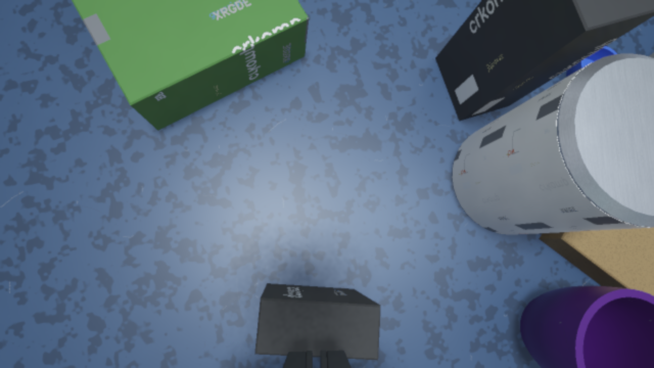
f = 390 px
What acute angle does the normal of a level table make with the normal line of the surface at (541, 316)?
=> Approx. 82 degrees
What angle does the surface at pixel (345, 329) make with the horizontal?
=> Approx. 0 degrees
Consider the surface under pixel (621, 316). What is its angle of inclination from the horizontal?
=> Approx. 83 degrees
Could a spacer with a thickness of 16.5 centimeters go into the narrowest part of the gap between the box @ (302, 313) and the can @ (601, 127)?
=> No
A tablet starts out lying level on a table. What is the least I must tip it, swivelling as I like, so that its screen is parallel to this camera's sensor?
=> Approx. 11 degrees
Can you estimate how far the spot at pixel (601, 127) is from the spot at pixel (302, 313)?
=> Approx. 14.4 centimeters
